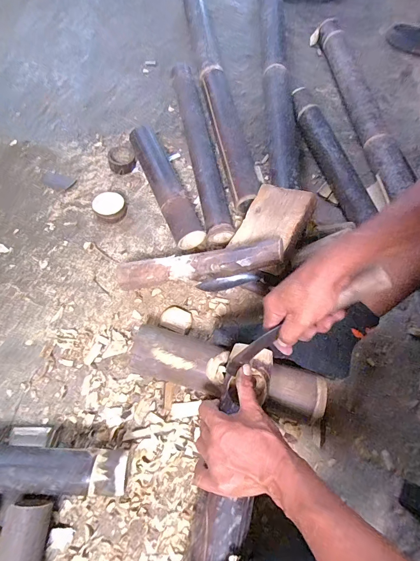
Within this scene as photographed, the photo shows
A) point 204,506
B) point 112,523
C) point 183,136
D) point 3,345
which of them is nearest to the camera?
point 204,506

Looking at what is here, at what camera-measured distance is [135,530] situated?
1.425 feet

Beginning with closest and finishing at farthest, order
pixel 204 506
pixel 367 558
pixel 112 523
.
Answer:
pixel 367 558, pixel 204 506, pixel 112 523

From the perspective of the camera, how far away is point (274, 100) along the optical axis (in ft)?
2.44

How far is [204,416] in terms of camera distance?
413mm

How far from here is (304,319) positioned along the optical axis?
1.191 ft

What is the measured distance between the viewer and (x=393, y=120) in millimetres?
798

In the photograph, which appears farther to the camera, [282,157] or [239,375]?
[282,157]

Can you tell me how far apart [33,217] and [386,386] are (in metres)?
0.74

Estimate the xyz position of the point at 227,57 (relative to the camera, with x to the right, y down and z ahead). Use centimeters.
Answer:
(4.9, -61.2, 85.1)

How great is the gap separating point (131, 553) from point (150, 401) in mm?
193

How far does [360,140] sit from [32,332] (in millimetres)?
830

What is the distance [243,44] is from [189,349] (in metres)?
0.90

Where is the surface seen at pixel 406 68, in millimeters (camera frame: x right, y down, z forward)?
(541, -584, 856)

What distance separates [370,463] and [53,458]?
47.6 centimetres

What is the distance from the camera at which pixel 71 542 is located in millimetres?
419

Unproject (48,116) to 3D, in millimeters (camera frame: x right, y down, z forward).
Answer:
(-380, -385, 729)

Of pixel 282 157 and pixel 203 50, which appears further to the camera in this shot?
pixel 203 50

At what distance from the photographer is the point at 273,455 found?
35.6 centimetres

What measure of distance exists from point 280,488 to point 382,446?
0.868ft

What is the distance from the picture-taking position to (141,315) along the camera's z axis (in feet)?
1.83

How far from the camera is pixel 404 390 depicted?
1.775 ft

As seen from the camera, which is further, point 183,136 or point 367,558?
point 183,136
